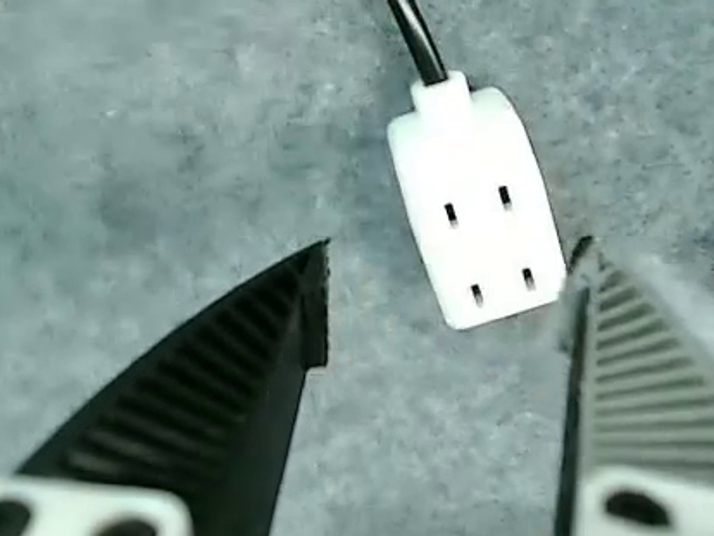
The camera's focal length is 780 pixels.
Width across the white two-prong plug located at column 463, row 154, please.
2.9 cm
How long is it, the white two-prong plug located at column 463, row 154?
5.4 cm
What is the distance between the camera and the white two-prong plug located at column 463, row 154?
16.3 cm
